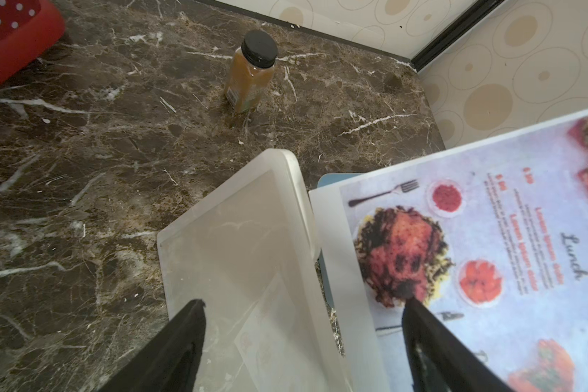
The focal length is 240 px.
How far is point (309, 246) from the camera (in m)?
0.119
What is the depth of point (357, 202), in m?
0.112
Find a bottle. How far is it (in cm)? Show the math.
Location: (252, 70)
Edges: (239, 112), (263, 31)
Apparent span = sqrt((263 - 239)^2 + (112 - 31)^2) = 84 px
Real span: about 10.9 cm
Depth = focal length * real span / apparent span = 240 * 10.9 / 84 = 31.1 cm
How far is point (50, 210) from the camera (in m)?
0.234
